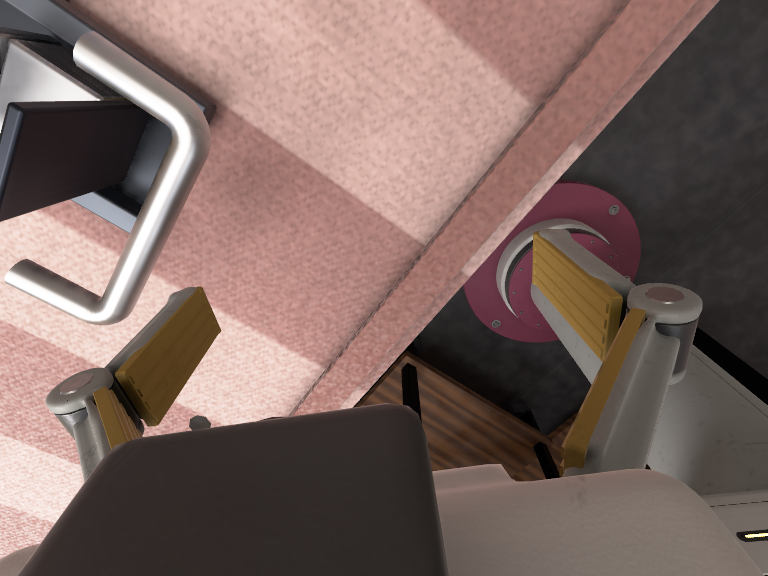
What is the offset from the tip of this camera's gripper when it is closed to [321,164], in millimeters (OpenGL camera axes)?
(-36, 82, -90)

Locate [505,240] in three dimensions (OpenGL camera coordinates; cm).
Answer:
(32.5, 12.7, -103.4)

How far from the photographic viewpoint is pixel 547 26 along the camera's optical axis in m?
0.226

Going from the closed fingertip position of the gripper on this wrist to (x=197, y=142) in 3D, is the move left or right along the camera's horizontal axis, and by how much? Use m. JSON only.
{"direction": "left", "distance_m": 0.075}

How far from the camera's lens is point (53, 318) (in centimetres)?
31.9

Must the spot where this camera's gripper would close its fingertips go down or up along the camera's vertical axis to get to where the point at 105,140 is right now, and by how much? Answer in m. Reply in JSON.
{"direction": "up", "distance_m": 0.082}

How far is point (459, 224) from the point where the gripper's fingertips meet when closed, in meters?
0.119

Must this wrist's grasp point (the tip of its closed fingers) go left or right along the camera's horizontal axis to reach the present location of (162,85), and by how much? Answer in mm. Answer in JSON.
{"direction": "left", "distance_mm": 86}

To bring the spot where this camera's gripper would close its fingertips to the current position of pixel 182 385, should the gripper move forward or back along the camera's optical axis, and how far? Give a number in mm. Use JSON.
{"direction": "back", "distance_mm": 26}

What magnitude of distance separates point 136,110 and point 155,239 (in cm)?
9.7

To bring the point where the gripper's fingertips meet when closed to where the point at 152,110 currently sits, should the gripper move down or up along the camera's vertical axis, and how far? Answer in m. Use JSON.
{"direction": "up", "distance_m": 0.073}

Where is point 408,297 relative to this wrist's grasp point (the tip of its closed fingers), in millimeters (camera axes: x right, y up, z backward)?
(25, -9, -121)

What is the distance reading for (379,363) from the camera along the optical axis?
33.6 cm

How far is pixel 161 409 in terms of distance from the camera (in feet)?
0.436

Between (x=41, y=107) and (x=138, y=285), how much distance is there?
87 mm

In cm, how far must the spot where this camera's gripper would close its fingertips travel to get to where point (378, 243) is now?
11.8

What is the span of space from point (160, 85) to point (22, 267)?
0.414 ft

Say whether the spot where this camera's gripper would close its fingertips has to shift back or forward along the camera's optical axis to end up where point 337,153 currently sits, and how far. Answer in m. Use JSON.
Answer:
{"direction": "forward", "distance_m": 0.086}

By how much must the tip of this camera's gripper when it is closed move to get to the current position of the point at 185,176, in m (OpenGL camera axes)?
(-0.084, 0.049, -0.005)

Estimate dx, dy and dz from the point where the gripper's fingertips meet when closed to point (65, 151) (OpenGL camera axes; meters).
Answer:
(-0.153, 0.066, -0.022)
